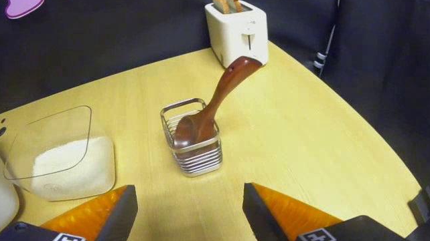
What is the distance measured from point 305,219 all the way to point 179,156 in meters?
0.231

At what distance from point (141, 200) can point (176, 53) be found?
0.508 meters

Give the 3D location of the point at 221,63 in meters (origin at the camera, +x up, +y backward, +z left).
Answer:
(0.173, -0.563, -0.022)

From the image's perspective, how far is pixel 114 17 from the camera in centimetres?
44.7

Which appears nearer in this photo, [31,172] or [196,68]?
[31,172]

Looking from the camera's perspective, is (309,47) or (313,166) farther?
(309,47)

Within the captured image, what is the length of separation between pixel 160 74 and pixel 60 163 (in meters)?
0.383

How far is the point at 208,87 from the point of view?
52.3 cm

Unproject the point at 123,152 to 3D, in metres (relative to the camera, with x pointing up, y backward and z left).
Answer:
(-0.077, -0.400, 0.180)

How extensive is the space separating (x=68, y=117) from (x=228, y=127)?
1.066 ft

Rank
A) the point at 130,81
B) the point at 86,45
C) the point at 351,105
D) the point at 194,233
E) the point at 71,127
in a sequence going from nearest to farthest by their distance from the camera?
1. the point at 194,233
2. the point at 71,127
3. the point at 86,45
4. the point at 130,81
5. the point at 351,105

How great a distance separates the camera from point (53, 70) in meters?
0.493

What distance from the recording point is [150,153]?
15.49 inches

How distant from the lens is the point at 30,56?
40.8 cm

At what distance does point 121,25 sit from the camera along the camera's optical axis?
0.478 meters

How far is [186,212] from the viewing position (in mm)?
307

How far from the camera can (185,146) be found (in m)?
0.298
